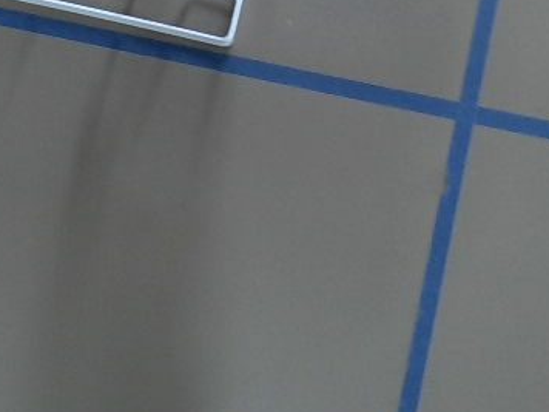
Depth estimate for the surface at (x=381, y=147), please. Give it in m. 0.386
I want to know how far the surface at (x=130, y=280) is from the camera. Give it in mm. 382
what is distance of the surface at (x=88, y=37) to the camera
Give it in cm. 37.7
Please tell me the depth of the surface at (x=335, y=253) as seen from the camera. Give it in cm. 38.6
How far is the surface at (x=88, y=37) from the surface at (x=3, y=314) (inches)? 6.1
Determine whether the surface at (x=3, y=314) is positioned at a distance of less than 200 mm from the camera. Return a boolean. False
